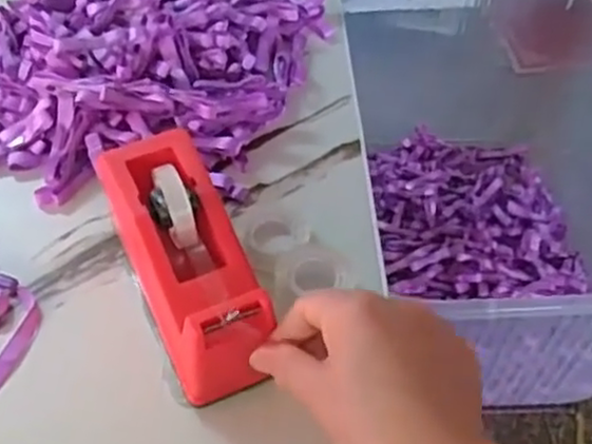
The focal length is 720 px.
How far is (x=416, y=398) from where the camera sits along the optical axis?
29.7 centimetres

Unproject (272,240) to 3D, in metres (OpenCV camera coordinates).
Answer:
(-0.015, 0.012, 0.466)

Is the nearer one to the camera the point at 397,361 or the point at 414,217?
the point at 397,361

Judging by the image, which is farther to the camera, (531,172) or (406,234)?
(531,172)

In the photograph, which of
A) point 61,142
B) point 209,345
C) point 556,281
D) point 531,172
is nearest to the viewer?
point 209,345

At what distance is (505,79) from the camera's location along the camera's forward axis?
1.85m

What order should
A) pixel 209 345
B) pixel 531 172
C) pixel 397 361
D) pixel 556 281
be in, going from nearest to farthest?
pixel 397 361, pixel 209 345, pixel 556 281, pixel 531 172

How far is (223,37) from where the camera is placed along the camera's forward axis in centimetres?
55.2

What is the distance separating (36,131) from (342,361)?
0.31 m

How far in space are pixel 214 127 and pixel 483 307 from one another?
0.28 metres

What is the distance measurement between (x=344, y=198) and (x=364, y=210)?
16 mm

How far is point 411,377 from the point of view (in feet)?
0.99

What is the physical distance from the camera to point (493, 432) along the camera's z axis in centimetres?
116.9

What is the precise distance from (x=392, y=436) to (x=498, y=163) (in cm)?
81.3

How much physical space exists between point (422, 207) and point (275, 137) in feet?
1.48

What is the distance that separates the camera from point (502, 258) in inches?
35.02

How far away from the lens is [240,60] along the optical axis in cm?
55.1

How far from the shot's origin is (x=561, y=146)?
3.529 feet

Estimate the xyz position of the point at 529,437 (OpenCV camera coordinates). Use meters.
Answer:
(0.364, 0.339, 1.166)

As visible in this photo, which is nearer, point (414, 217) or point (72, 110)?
point (72, 110)

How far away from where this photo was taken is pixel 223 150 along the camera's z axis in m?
0.50

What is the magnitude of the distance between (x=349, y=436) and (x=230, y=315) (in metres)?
0.08

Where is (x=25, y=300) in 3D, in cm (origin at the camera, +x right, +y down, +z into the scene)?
(-16.7, 4.8, 43.2)
